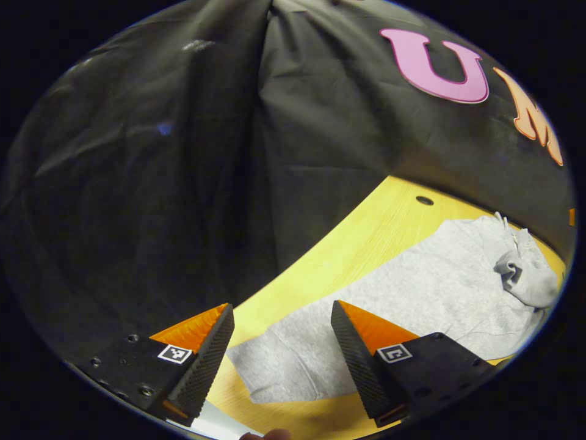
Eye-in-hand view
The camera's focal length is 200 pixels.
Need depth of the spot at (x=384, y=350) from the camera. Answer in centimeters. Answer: It's 6.7 cm away.
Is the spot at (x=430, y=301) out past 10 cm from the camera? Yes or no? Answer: Yes
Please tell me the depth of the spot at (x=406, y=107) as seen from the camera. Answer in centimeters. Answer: Its depth is about 38.9 cm.
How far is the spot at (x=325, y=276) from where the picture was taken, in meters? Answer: I'd say 0.234 m.
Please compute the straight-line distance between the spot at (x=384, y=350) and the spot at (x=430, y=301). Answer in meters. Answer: About 0.183 m, straight-line.
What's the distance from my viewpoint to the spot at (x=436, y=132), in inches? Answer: That's 15.2 in.
